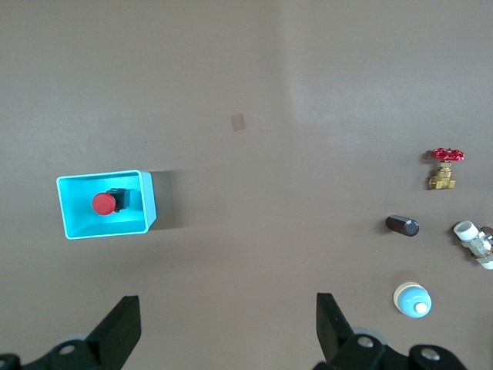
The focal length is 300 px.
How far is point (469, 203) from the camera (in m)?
0.562
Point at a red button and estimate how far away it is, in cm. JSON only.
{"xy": [103, 200], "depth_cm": 48.9}
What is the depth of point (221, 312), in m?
0.597
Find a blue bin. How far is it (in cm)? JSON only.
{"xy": [78, 189], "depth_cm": 54.2}
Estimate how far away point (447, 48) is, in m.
0.527
